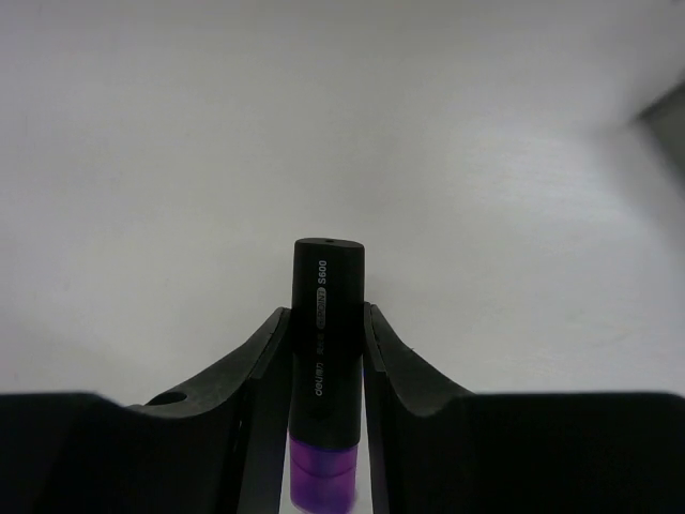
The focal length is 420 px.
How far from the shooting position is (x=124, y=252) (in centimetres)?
30.2

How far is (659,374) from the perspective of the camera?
0.22m

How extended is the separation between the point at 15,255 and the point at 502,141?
36.3 centimetres

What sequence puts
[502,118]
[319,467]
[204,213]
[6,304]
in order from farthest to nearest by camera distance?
1. [6,304]
2. [204,213]
3. [502,118]
4. [319,467]

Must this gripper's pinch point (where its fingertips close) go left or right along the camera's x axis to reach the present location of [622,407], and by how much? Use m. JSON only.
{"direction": "right", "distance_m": 0.027}

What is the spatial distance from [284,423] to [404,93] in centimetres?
20.5

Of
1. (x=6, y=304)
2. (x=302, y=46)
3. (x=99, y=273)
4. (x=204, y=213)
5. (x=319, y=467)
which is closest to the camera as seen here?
(x=319, y=467)

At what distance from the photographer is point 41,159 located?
0.32 meters

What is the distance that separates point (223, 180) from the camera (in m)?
0.28

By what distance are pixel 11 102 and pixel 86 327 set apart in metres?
0.18

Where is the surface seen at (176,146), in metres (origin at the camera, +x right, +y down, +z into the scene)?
(-0.116, -0.078, 0.289)

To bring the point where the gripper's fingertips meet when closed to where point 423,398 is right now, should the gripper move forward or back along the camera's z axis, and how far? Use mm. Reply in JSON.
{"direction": "back", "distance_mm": 78}

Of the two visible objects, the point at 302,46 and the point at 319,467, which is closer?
the point at 319,467

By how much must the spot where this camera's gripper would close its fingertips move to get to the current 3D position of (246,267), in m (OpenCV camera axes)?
(-0.059, -0.015, 0.130)

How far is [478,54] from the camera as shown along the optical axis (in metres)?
0.24

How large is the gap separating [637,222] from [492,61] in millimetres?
118

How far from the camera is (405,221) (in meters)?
0.25

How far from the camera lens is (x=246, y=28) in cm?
27.4

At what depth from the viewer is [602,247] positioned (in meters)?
0.23

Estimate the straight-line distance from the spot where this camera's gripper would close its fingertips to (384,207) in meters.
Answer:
0.12

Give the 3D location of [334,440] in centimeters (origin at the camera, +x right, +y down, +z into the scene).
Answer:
(-0.3, 5.7, 13.4)

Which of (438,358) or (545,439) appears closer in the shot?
(545,439)

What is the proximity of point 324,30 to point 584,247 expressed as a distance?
201 millimetres

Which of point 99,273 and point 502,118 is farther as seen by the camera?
point 99,273

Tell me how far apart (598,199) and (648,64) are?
0.07 meters

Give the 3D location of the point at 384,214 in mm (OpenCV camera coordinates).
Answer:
(24, -27, 256)

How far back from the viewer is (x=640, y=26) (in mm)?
220
